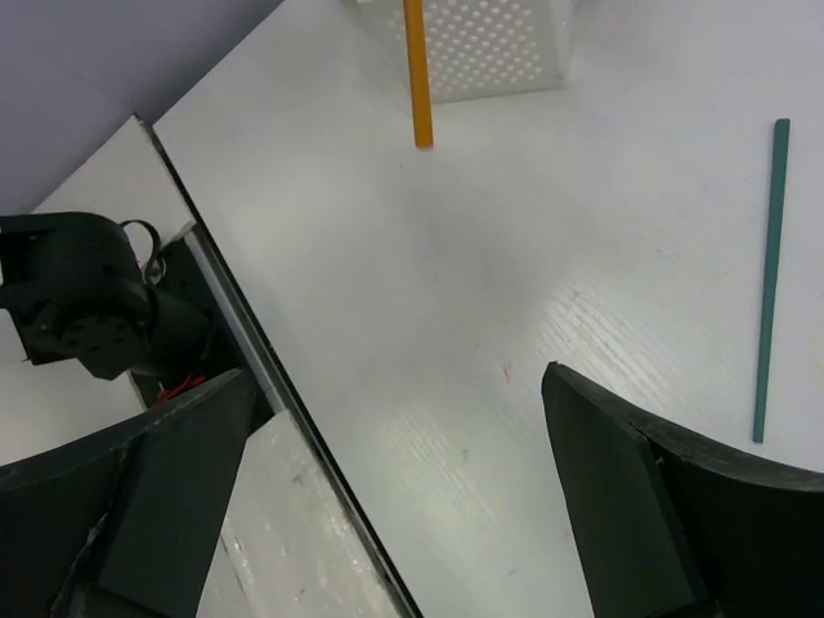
(1) Please estimate the fingertips' distance from the teal stick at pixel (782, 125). Reply in plain English.
Solution: From the fingertips, the distance to the teal stick comes to 292 millimetres.
(2) Determine if the end effector, advanced 130 millimetres along its pointing direction, would still be short of the white organiser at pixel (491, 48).
Solution: Yes
(3) What lateral correction lines the TCP up with the white organiser? Reply in plain English.
Solution: The sideways correction needed to align the end effector with the white organiser is 57 millimetres to the right.
